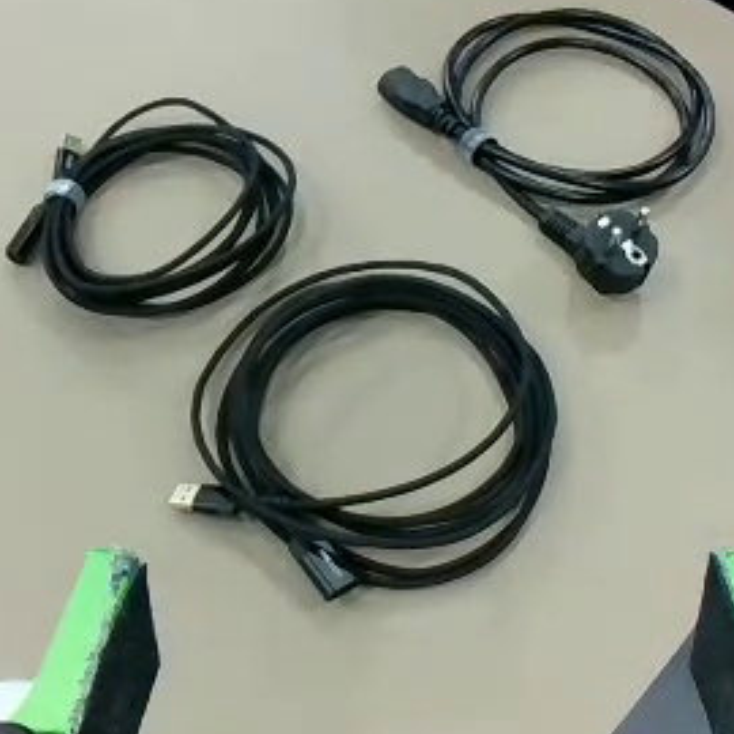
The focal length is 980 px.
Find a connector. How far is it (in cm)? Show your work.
Pixel: (615, 251)
Edges: (599, 216), (599, 292)
Span in pixels = 292 − 216 = 76 px
True span ≈ 3.7 cm
Distance from the camera = focal length × true span / span in pixels = 980 × 3.7 / 76 = 47.7 cm
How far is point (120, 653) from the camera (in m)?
0.115
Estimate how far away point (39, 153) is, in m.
0.549
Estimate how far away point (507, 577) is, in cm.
41.2
